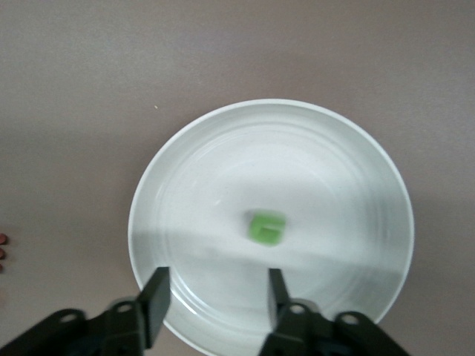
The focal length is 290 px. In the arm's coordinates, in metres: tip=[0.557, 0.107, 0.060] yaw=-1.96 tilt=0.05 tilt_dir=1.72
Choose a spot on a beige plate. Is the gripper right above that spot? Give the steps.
Beige plate: pixel (185, 156)
Spot straight below the gripper: (228, 245)
Offset right in the image ≈ -0.028 m
Offset up in the image ≈ 0.070 m
Image right, in the arm's axes = (cos(yaw), sin(yaw)) = (cos(-1.96), sin(-1.96)) = (-0.379, -0.925)
Image up, in the arm's axes = (-sin(yaw), cos(yaw)) = (0.925, -0.379)
Move = offset right · image right + offset up · image up = -0.028 · (-0.379, -0.925) + 0.070 · (0.925, -0.379) = (0.075, -0.001) m
New position = tip + move = (0.557, 0.107) + (0.075, -0.001) = (0.632, 0.106) m
Length of the move = √(0.075² + (-0.001)²) = 0.075 m
Lined up (within 0.02 m)? 0.075 ≥ 0.02, so no
